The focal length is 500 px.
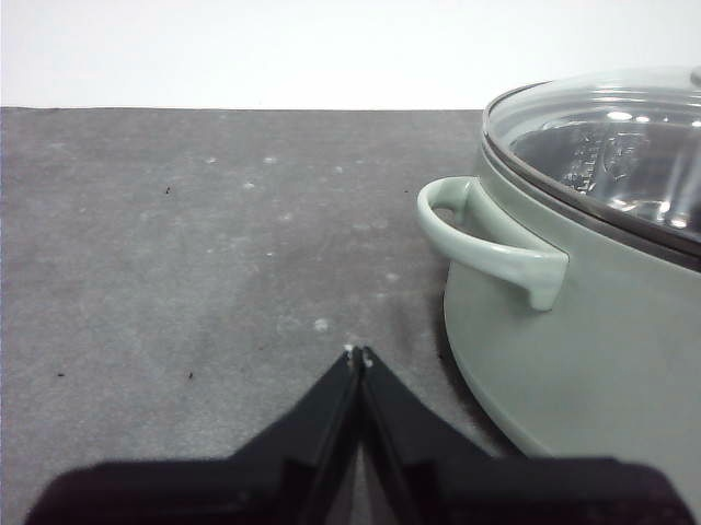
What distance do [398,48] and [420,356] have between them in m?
0.549

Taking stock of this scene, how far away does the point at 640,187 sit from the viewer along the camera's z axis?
0.330 m

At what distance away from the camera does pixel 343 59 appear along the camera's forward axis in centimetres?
72.0

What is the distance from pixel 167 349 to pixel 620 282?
9.98 inches

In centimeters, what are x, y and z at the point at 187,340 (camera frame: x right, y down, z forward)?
(-10.8, 4.9, 31.5)

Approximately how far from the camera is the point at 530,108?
11.29 inches

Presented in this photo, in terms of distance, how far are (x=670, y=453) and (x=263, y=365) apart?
0.208 meters

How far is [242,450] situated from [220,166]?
0.508 m

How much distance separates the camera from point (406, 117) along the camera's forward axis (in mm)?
723

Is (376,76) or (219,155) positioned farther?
(376,76)

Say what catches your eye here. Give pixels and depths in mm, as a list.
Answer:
- lid (613,138): 314 mm

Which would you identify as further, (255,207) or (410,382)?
(255,207)

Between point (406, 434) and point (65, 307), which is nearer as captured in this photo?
point (406, 434)

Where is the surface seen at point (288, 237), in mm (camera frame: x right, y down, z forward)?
(-60, -22, 427)

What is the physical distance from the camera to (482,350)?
237mm

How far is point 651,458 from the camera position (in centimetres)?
17.9

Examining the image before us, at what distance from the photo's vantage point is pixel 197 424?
261 millimetres

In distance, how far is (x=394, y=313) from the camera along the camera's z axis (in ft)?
1.126
